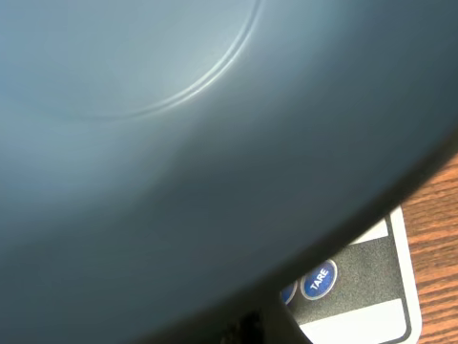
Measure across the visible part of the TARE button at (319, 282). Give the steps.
Real size ≈ 1.5 cm
Endpoints: (303, 295), (337, 268)
Apparent size = √((337 - 303)² + (295 - 268)²) = 43 px
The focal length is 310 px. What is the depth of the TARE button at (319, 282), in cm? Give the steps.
Distance = focal length × real size / apparent size = 310 × 1.5 / 43 = 10.8 cm
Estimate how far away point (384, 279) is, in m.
0.11
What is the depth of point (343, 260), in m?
0.11
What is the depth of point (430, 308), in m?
0.13
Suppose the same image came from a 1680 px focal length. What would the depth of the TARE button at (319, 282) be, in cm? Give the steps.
Distance = focal length × real size / apparent size = 1680 × 1.5 / 43 = 58.6 cm
